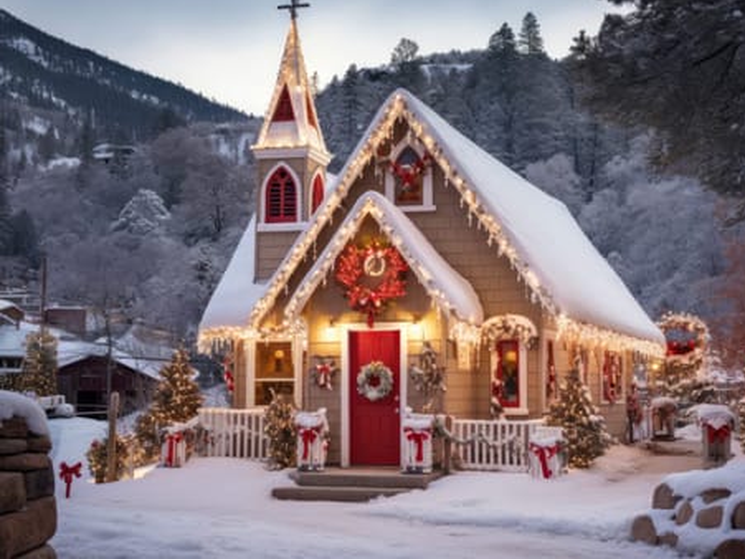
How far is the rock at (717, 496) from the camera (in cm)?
1018.4
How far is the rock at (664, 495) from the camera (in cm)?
1096.9
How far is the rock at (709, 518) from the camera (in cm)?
996.5
